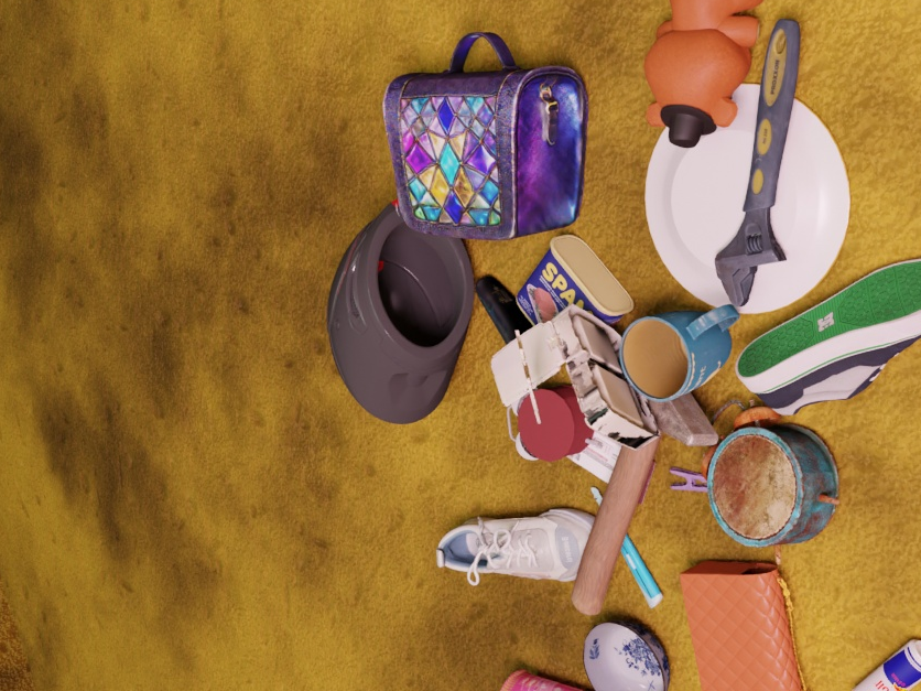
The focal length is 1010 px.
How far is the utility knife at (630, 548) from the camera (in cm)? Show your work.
Edge pixels: (595, 487), (658, 604)
Actual size parallel to the image plane ≈ 15.4 cm
Apparent size = √((658 - 595)² + (604 - 487)²) = 133 px
Depth = focal length × actual size / apparent size = 1010 × 15.4 / 133 = 116.9 cm
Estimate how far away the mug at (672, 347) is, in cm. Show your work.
Edge pixels: (619, 353), (730, 353)
Actual size parallel to the image plane ≈ 11.1 cm
Apparent size = 730 - 619 = 111 px
Depth = focal length × actual size / apparent size = 1010 × 11.1 / 111 = 101.0 cm
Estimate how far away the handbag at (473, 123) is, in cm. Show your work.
Edge pixels: (482, 31), (482, 240)
Actual size parallel to the image plane ≈ 23.3 cm
Apparent size = 240 - 31 = 209 px
Depth = focal length × actual size / apparent size = 1010 × 23.3 / 209 = 112.6 cm
